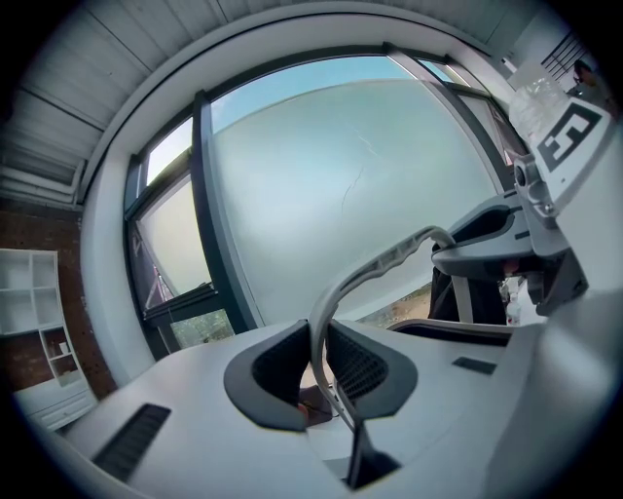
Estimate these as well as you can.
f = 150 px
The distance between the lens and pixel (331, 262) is 592 mm.
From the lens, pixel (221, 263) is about 518 mm away.
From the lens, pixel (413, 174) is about 576 mm away.
